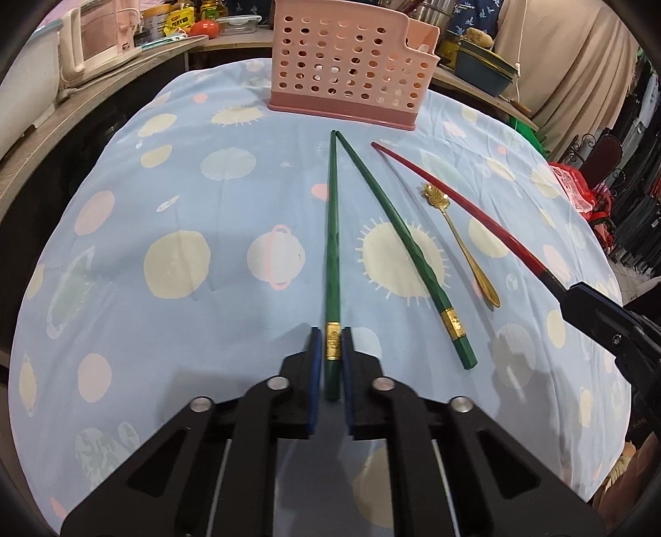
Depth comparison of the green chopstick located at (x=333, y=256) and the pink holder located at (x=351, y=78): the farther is the pink holder.
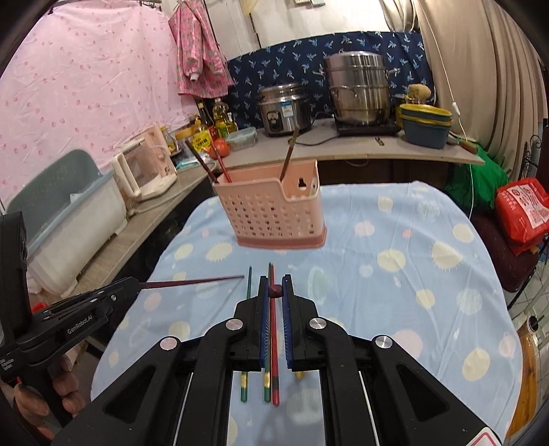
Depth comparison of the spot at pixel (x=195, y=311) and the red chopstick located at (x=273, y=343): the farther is the spot at pixel (x=195, y=311).
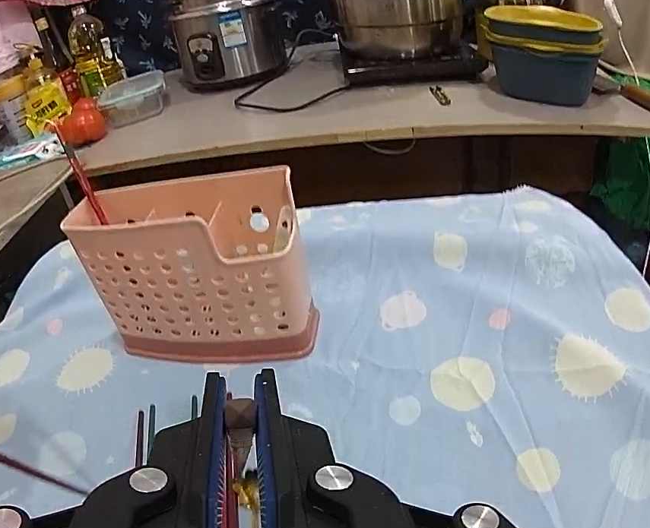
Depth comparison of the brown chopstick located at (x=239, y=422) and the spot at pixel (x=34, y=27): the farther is the spot at pixel (x=34, y=27).
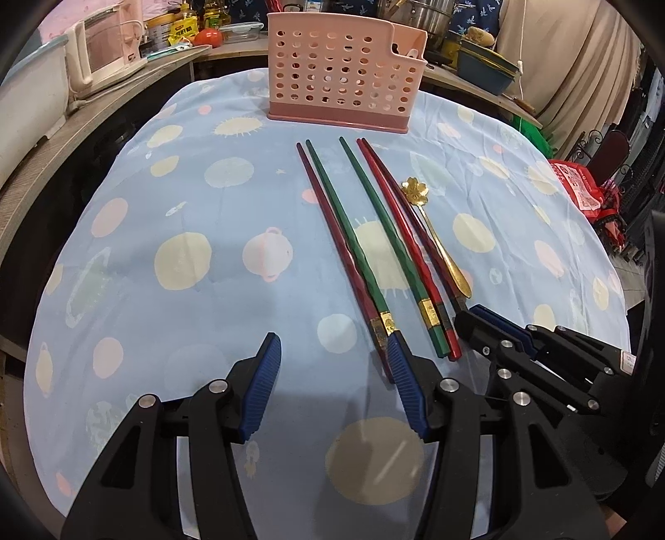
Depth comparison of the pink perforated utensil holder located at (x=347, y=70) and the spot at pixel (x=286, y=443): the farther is the pink perforated utensil holder located at (x=347, y=70).
